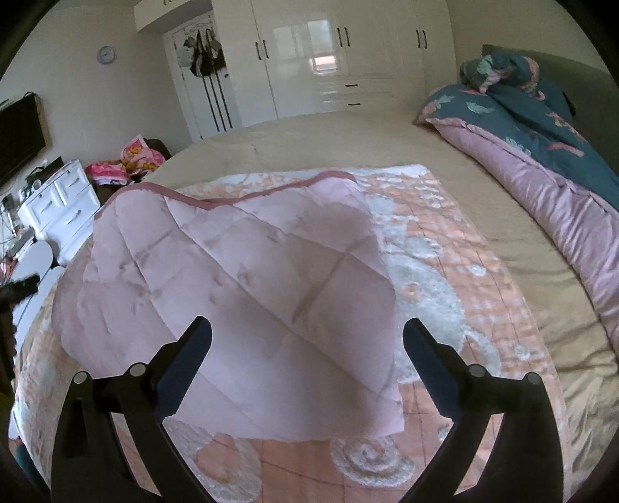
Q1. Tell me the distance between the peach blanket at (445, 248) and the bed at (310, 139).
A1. My estimate is 718 mm.

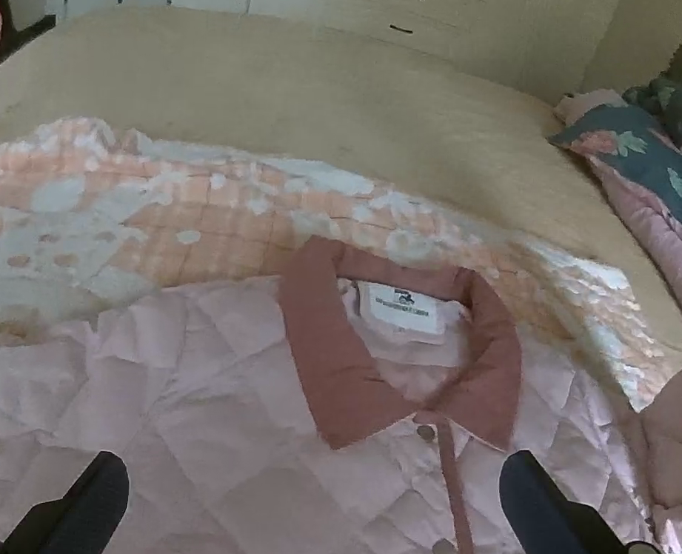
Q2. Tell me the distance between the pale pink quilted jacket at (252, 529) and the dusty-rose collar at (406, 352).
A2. My estimate is 208 mm.

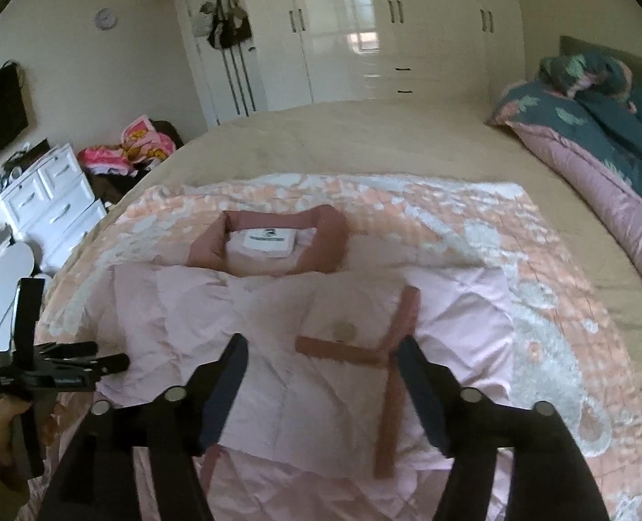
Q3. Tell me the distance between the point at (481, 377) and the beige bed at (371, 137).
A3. My estimate is 765 mm.

